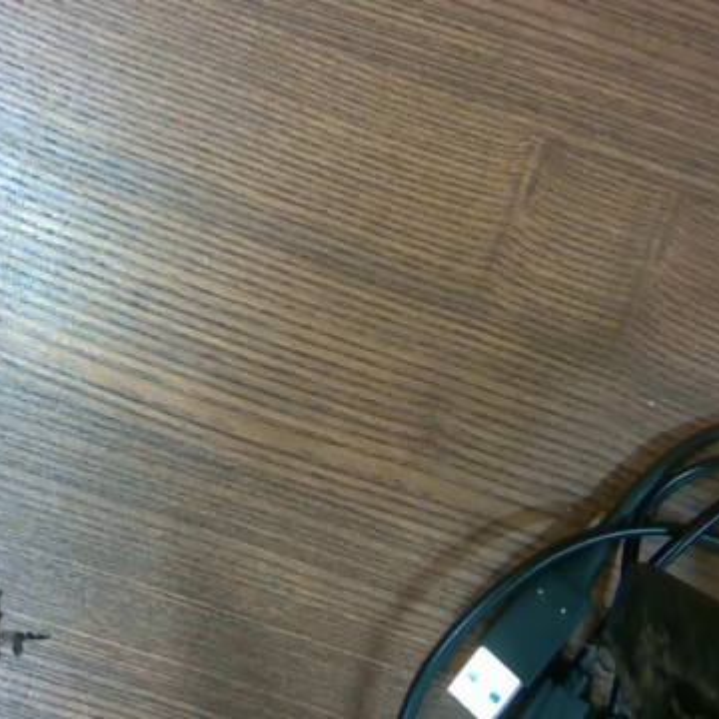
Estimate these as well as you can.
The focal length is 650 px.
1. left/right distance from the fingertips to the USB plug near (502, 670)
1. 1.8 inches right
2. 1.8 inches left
1
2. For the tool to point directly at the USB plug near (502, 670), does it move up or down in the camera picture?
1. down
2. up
1
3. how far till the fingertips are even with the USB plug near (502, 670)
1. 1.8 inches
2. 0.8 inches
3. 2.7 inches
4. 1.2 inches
4
